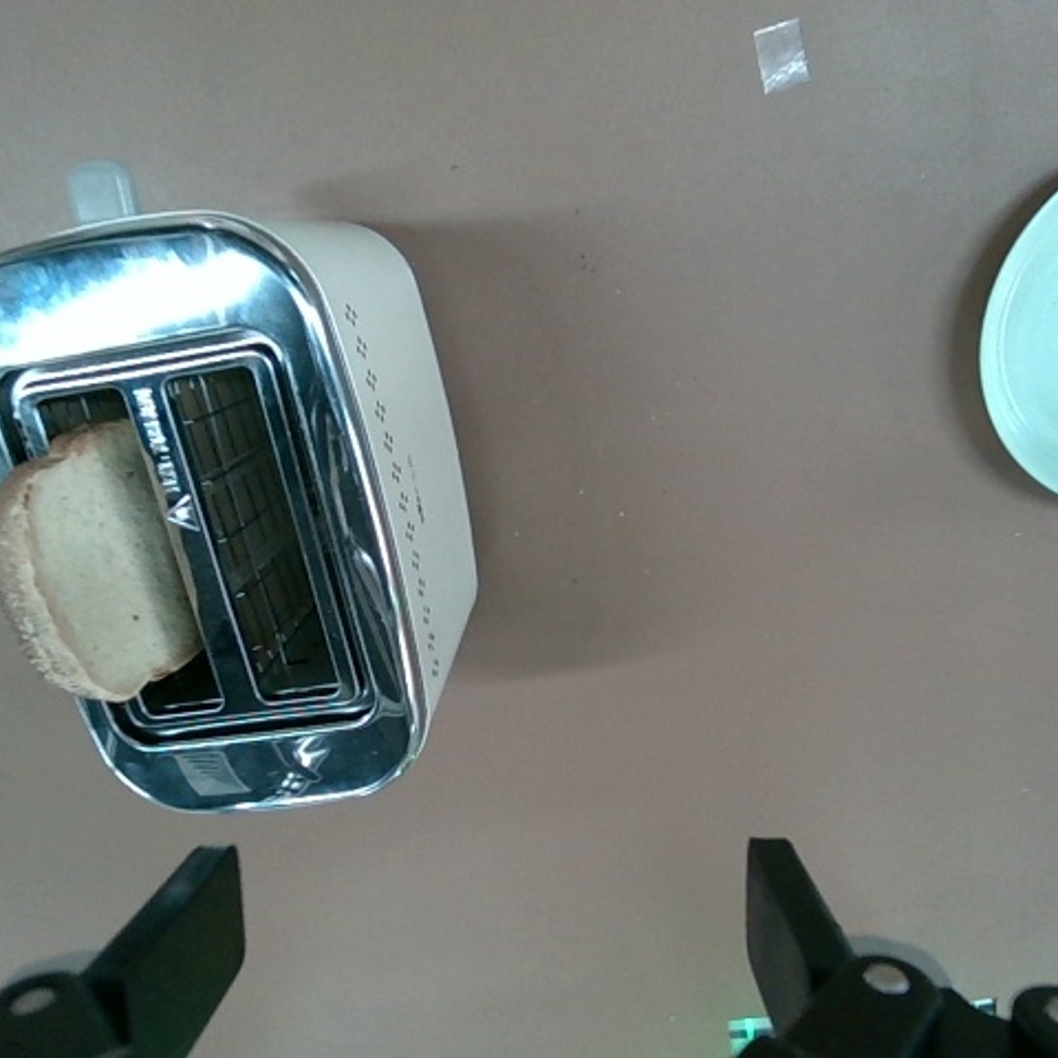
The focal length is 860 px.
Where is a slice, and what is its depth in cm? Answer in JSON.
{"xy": [84, 567], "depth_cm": 31.8}
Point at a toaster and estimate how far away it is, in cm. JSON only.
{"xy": [265, 351], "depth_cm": 31.0}
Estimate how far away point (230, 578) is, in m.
0.35
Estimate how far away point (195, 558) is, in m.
0.34
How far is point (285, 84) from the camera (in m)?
0.45
